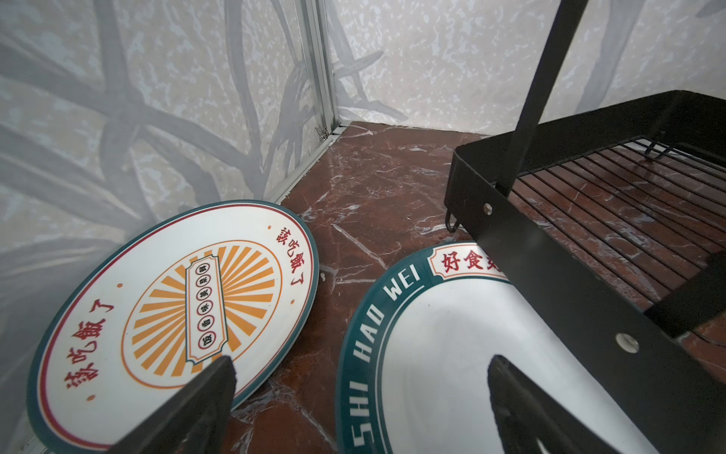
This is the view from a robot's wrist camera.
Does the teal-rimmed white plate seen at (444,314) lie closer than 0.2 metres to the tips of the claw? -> yes
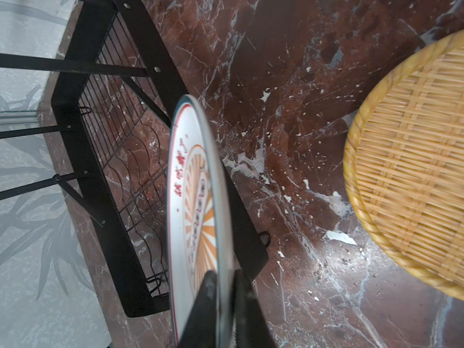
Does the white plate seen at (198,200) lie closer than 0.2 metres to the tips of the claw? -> yes
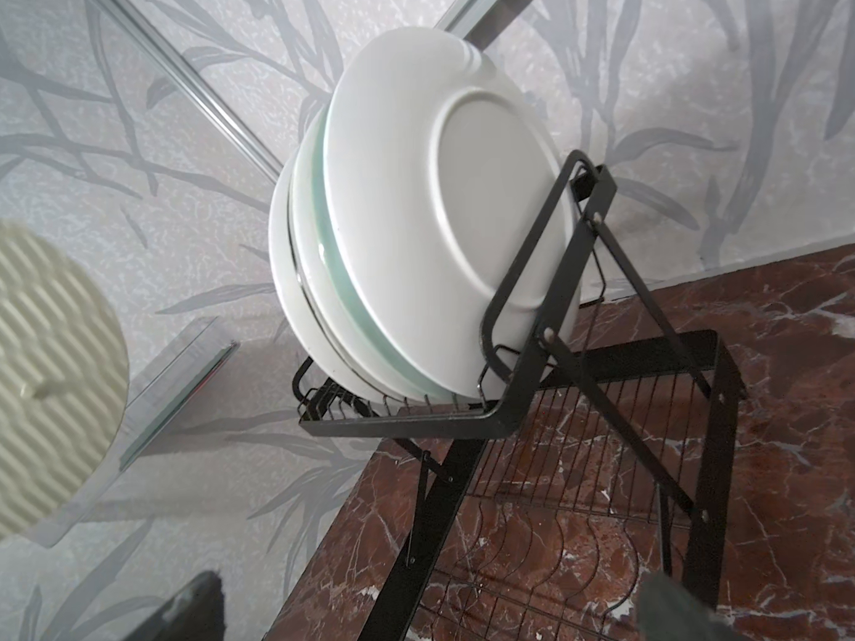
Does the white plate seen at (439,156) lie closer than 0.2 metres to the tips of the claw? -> yes
